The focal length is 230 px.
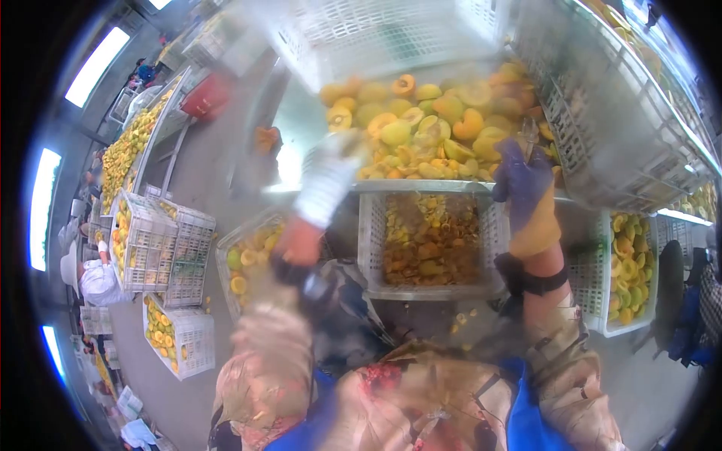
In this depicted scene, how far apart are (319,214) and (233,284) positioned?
1.943 feet

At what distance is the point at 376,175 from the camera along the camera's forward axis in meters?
0.399

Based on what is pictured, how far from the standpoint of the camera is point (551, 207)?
229mm

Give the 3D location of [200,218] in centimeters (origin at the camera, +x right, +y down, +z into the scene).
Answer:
(-92.9, -7.2, 90.2)

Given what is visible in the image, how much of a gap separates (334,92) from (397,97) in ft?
0.506

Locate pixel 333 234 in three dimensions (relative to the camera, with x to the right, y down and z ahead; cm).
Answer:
(-18.2, 0.5, 83.7)

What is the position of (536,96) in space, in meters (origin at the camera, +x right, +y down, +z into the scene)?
(0.342, -0.303, 0.360)

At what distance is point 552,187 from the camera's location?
0.229m

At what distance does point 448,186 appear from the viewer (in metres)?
0.360

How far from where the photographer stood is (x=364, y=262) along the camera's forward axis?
542 mm

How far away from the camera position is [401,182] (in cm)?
37.0

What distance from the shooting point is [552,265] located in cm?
23.5

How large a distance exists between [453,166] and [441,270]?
453 millimetres

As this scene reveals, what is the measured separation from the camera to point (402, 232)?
77.1 cm

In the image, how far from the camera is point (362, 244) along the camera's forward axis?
0.551 metres
